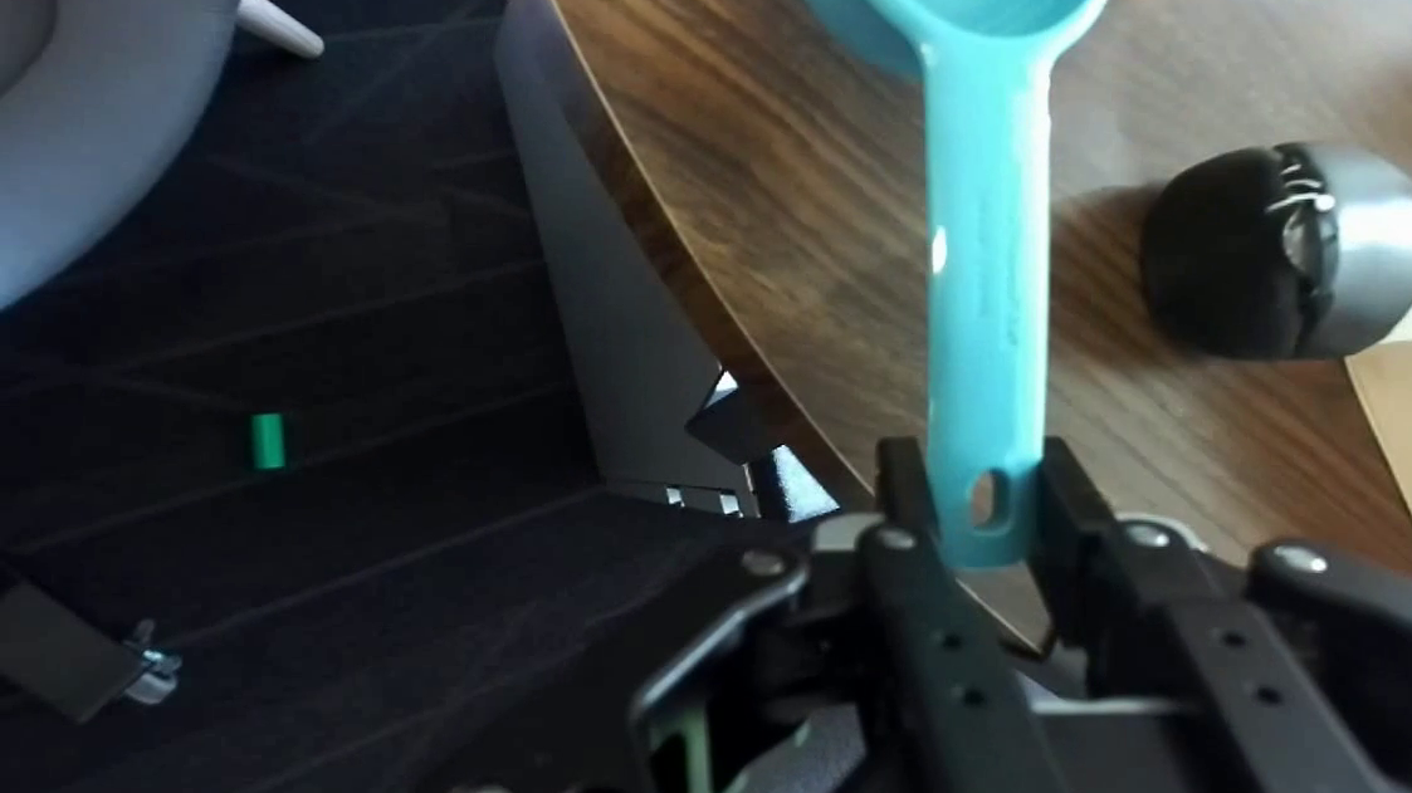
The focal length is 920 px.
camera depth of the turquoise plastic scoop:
166 mm
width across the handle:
19 mm
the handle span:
86 mm
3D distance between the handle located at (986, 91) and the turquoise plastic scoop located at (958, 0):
27 mm
